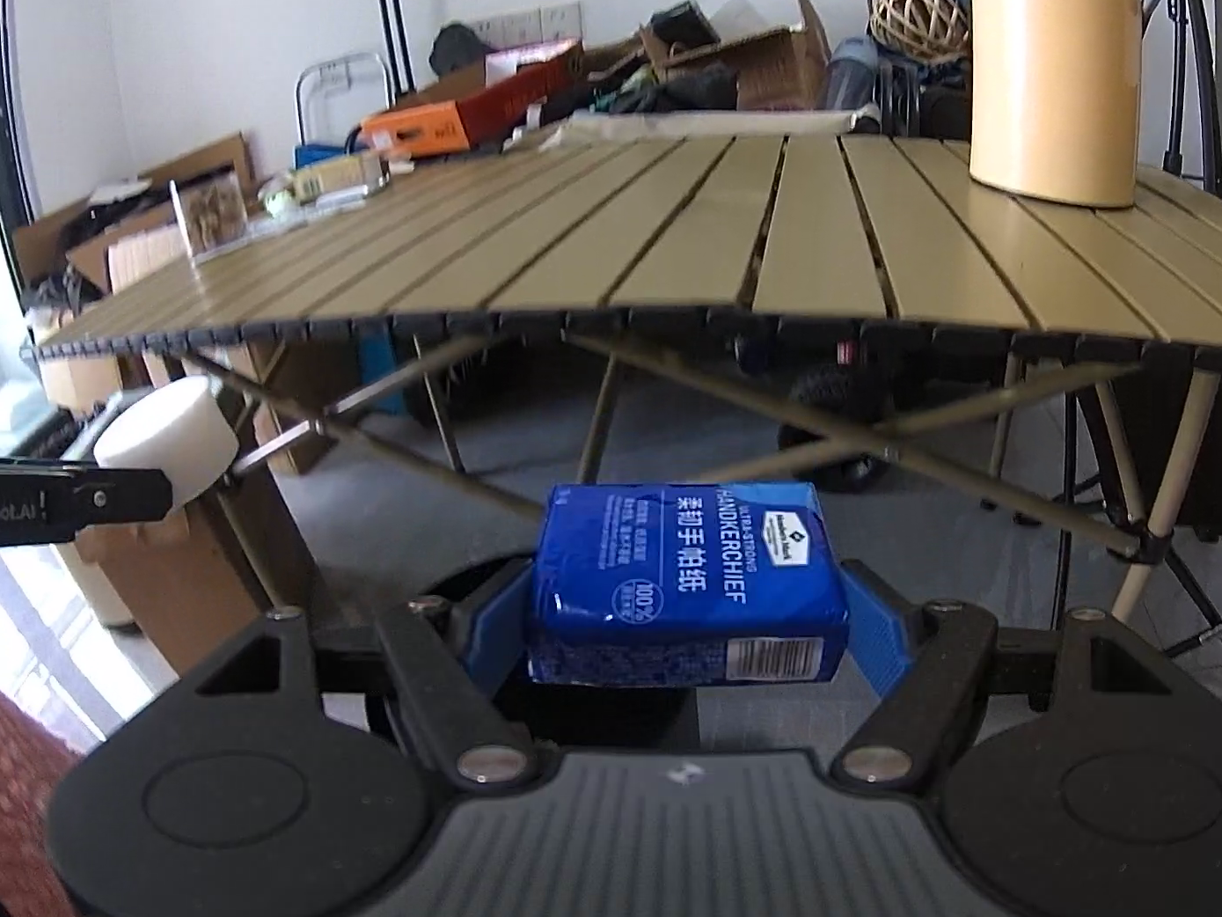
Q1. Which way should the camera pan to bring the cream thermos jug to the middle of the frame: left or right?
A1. right

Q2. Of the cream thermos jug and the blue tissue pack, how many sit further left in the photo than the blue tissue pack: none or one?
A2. none

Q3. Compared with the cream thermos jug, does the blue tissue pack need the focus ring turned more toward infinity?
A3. no

